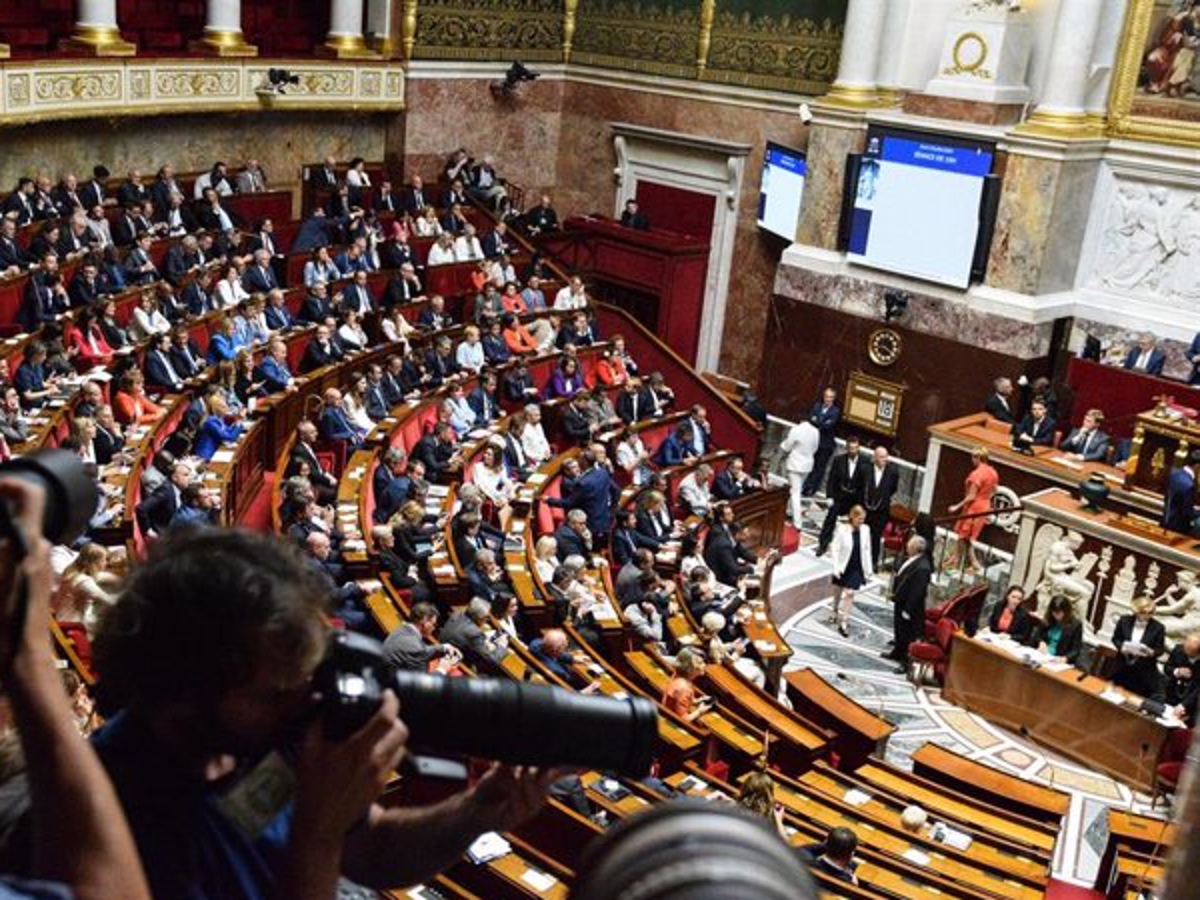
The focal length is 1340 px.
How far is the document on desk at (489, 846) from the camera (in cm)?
610.2
